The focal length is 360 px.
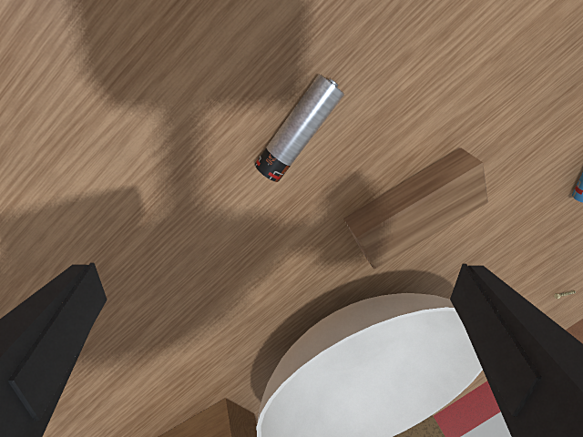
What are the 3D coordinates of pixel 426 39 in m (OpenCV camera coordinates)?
(0.062, -0.082, 0.166)

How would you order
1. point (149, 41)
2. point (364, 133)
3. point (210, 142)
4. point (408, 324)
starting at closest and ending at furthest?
point (149, 41) < point (210, 142) < point (364, 133) < point (408, 324)

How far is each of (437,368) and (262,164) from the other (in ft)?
0.844

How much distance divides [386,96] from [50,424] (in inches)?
11.89

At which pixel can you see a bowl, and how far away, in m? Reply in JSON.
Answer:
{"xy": [370, 370], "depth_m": 0.329}

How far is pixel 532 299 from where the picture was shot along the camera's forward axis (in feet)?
1.163

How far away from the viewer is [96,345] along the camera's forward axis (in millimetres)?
218

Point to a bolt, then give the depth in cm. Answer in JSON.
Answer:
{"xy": [563, 294], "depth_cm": 36.0}

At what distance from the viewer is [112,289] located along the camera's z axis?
197 millimetres

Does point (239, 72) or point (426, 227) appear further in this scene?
point (426, 227)

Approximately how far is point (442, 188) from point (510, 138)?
0.063 m

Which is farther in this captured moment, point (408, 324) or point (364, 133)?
point (408, 324)

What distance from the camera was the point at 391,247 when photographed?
0.694 feet

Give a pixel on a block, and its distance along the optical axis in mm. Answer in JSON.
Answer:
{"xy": [419, 208], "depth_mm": 199}

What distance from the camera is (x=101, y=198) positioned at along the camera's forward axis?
0.165m

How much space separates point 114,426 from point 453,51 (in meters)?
0.333

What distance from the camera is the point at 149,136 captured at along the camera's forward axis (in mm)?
155

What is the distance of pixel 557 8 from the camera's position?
0.176 metres

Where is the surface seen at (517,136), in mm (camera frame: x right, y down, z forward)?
(136, -50, 218)

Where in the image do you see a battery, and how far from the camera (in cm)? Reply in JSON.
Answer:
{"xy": [299, 127], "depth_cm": 15.8}

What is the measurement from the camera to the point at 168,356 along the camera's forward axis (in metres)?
0.244
